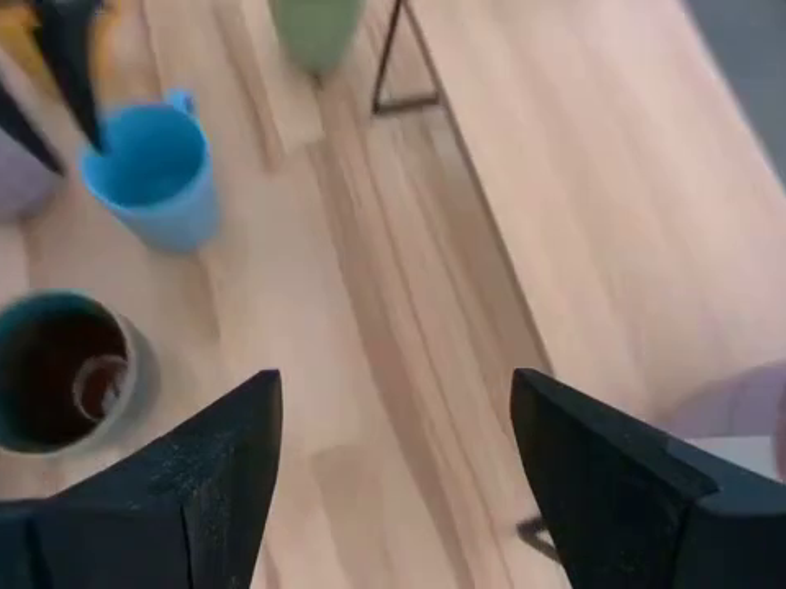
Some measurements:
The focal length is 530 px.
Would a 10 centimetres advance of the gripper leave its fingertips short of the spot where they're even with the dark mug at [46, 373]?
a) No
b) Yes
b
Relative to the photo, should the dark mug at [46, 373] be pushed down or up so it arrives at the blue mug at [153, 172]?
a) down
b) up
b
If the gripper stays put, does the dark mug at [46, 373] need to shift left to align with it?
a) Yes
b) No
b
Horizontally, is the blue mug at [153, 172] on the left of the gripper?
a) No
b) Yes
b
